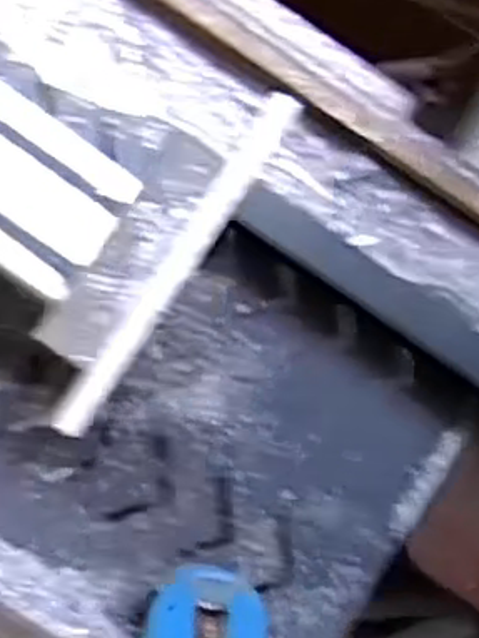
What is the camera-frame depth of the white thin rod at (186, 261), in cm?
47.4
